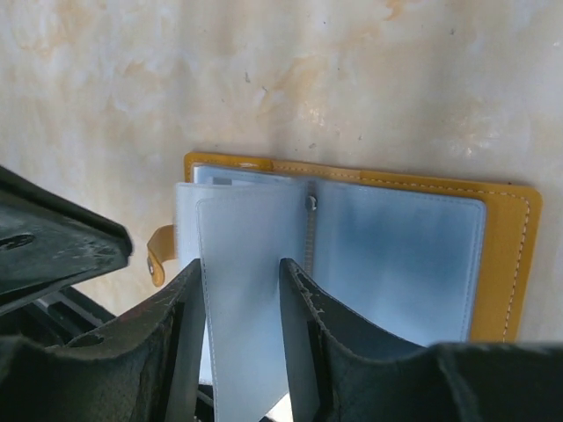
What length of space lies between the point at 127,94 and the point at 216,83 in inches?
2.96

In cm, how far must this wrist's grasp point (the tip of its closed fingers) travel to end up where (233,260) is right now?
1.0

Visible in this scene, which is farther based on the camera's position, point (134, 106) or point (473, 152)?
point (134, 106)

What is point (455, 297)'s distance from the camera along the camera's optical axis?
14.0cm

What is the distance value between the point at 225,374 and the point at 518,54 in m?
0.147

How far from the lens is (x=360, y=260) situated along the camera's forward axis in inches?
6.18

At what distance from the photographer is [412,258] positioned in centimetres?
14.6

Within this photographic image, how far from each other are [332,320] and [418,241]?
0.070 m

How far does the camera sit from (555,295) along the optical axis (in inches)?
5.05

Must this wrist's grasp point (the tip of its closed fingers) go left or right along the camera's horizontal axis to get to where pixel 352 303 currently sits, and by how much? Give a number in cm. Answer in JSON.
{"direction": "right", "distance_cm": 4.4}

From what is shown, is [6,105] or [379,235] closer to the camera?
[379,235]

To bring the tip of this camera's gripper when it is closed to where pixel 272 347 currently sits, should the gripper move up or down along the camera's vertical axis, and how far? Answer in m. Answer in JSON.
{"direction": "down", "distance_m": 0.034}

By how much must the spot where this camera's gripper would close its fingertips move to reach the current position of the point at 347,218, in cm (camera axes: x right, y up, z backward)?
(4.1, 1.8, -0.9)

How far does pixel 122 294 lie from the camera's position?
0.889ft

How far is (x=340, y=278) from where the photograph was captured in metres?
0.163

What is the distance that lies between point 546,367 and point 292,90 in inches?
5.90

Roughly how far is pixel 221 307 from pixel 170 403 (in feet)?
0.207

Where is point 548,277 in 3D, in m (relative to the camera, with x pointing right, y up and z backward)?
(0.086, -0.022, -0.128)

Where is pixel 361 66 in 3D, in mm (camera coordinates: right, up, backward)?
(31, 56, -149)

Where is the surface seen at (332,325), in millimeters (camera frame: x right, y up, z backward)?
(11, -25, -83)

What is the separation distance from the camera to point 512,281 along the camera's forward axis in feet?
0.435

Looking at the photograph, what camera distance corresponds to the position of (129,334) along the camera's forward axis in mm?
74

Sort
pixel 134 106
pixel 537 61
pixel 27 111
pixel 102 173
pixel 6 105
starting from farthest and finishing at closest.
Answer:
1. pixel 6 105
2. pixel 27 111
3. pixel 102 173
4. pixel 134 106
5. pixel 537 61

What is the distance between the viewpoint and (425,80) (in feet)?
0.453

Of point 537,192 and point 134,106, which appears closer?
point 537,192

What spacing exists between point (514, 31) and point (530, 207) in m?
0.055

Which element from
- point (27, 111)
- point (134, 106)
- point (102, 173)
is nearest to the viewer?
point (134, 106)
